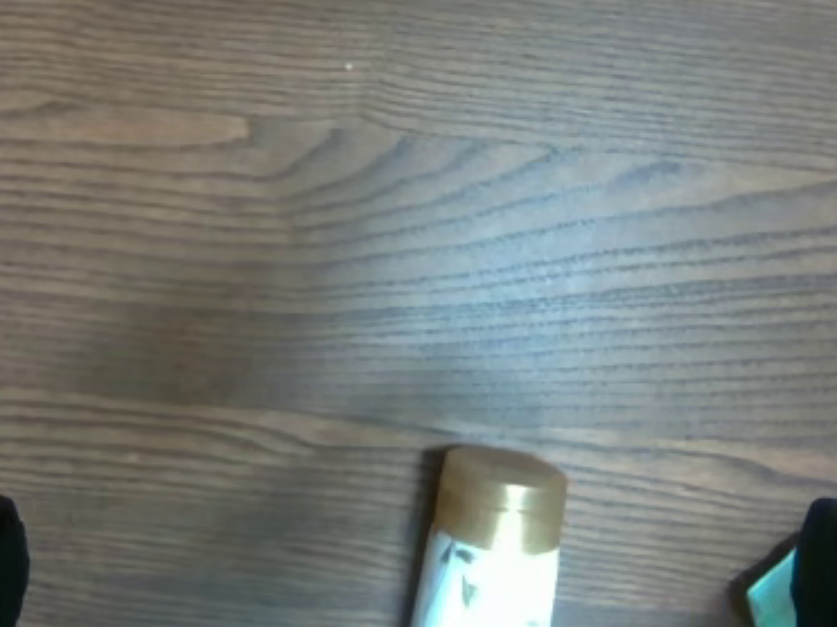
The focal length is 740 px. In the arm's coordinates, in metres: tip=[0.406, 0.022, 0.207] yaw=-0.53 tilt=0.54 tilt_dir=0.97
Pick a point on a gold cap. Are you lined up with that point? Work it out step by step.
Gold cap: at (499, 490)
Spot straight below the gripper: (374, 404)
Offset right in the picture ≈ 0.044 m
Offset up in the picture ≈ -0.026 m
Picture right, in the arm's axes = (cos(yaw), sin(yaw)) = (cos(-0.53), sin(-0.53)) = (0.863, -0.506)
Picture up, in the arm's axes = (-sin(yaw), cos(yaw)) = (0.506, 0.863)
Move = offset right × picture right + offset up × picture up = 0.044 × (0.863, -0.506) + (-0.026) × (0.506, 0.863) = (0.025, -0.045) m
Target = tip + move = (0.406, 0.022) + (0.025, -0.045) = (0.431, -0.023) m
Length of the move = √(0.025² + (-0.045)²) = 0.051 m
Lined up (within 0.02 m)? 0.051 ≥ 0.02, so no
